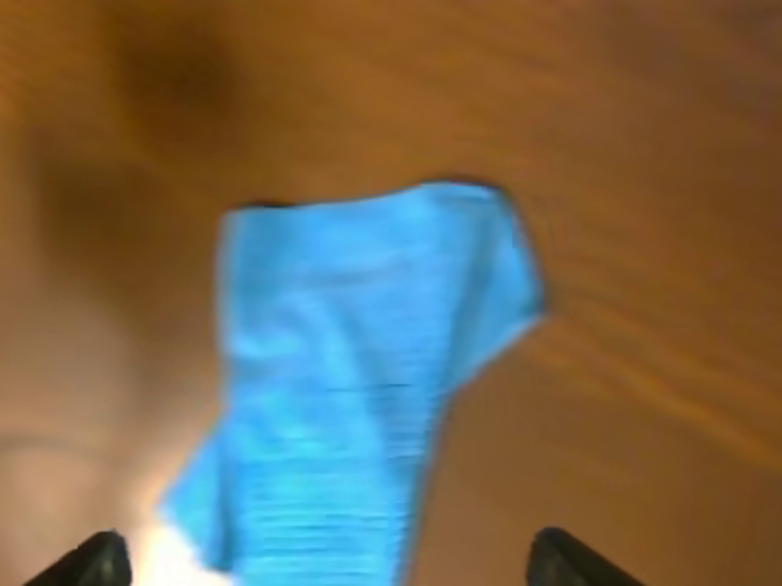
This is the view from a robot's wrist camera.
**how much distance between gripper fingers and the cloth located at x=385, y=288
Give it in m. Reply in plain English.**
The separation between the fingertips and the cloth located at x=385, y=288 measures 0.325 m.

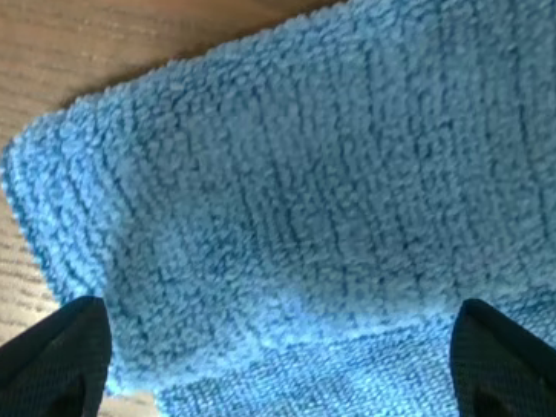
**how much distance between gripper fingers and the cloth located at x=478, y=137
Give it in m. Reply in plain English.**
The separation between the fingertips and the cloth located at x=478, y=137 measures 0.055 m.

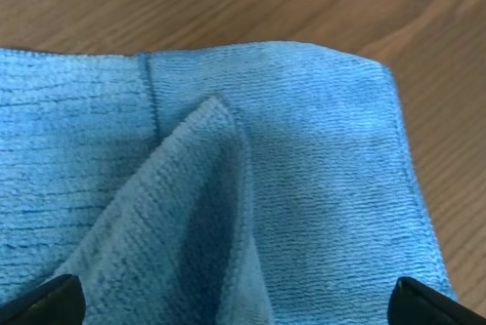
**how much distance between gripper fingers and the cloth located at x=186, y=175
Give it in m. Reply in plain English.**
The separation between the fingertips and the cloth located at x=186, y=175 measures 0.057 m.

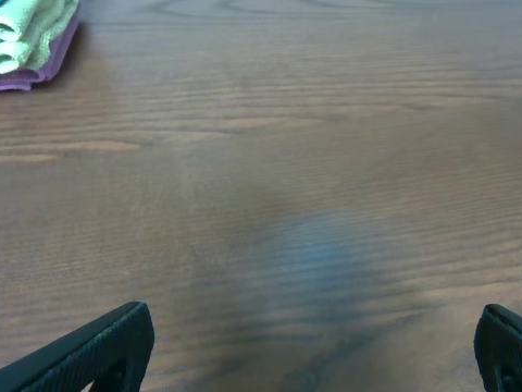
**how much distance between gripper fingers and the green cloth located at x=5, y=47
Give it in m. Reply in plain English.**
The separation between the fingertips and the green cloth located at x=5, y=47 measures 0.346 m.

